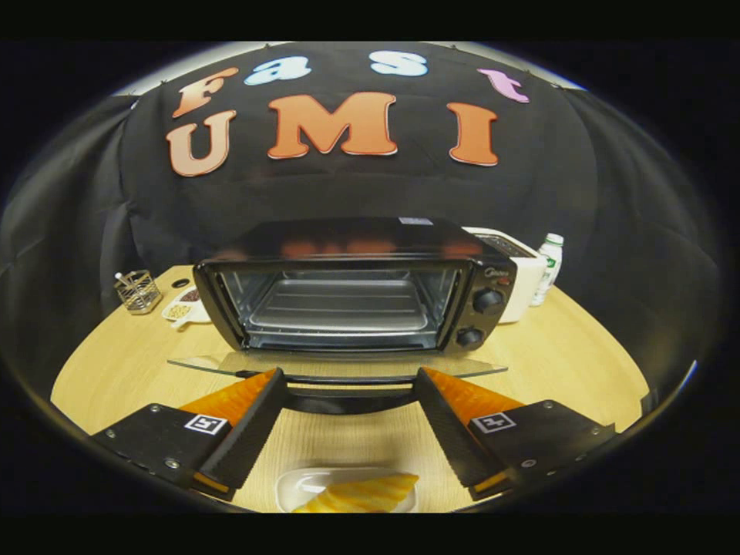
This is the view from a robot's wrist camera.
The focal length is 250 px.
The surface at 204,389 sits 280 millimetres from the camera.
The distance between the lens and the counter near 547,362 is 353 millimetres.
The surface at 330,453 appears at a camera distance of 216 millimetres.
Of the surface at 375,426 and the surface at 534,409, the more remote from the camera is the surface at 375,426.
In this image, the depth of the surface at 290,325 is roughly 350 millimetres.
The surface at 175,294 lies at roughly 547 millimetres from the camera.
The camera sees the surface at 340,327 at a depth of 355 millimetres.
